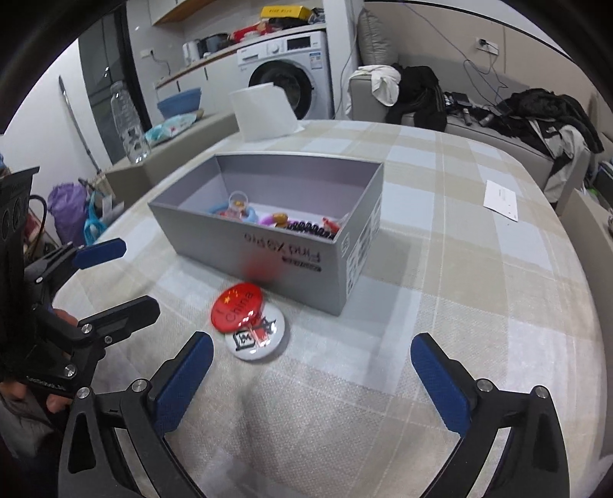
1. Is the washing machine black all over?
No, its body is white.
2. Is it the case that the white paper slip at column 502, row 201 is closer to the camera than the open grey cardboard box at column 284, row 245?
Nope
3. Check: the beige checked tablecloth at column 460, row 307 nearer than 6 cm to camera?
Nope
4. The point at column 458, row 118 closer than 60 cm to the lens?
Nope
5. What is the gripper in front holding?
Nothing
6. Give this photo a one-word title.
Tabletop
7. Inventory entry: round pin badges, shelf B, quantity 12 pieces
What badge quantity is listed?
12 pieces
